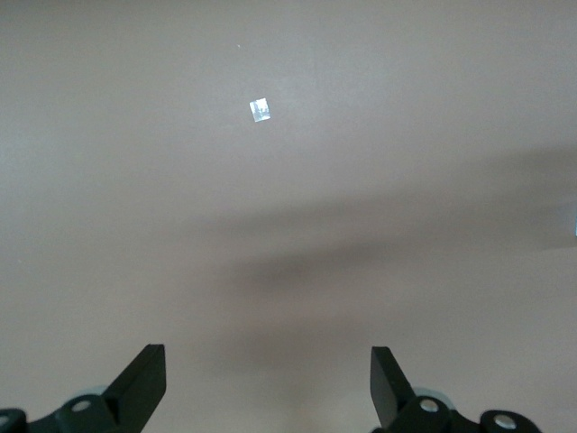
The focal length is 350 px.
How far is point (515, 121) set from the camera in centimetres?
50.6

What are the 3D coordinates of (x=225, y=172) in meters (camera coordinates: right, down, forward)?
(-0.101, -0.073, 0.538)

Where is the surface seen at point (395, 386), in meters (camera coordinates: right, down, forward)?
(0.035, 0.056, 0.117)

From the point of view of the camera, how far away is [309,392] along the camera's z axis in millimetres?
633

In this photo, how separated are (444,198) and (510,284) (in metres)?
0.189

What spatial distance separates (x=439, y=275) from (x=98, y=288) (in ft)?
1.880

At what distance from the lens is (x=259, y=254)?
570mm

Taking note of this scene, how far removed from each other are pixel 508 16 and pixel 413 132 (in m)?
0.192

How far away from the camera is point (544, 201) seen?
1.752ft

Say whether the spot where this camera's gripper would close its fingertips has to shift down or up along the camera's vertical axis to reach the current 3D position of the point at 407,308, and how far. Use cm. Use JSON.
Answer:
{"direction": "down", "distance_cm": 8.7}

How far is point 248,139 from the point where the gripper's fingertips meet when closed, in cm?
40.8

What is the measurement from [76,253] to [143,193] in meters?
0.163

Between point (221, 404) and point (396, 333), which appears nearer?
point (396, 333)

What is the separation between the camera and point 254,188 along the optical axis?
0.543 m

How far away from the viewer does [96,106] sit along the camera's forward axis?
0.518 meters

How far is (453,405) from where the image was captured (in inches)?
24.86

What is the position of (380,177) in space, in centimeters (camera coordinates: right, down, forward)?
(13.7, -6.6, 53.3)

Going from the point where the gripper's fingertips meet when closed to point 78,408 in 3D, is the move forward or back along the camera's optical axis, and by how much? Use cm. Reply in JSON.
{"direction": "back", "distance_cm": 6.2}

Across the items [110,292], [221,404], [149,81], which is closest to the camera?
[149,81]

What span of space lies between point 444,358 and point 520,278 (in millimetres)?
186

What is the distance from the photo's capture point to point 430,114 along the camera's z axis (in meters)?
0.508

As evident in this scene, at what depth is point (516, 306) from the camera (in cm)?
57.8

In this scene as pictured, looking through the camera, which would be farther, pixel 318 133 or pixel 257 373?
pixel 257 373

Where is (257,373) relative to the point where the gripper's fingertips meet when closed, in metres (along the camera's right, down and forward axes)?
(-0.051, 0.212, 0.462)

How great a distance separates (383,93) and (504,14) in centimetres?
18.7

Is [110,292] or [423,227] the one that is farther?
[110,292]

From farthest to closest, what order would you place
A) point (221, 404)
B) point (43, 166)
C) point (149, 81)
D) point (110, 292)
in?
point (221, 404), point (110, 292), point (43, 166), point (149, 81)
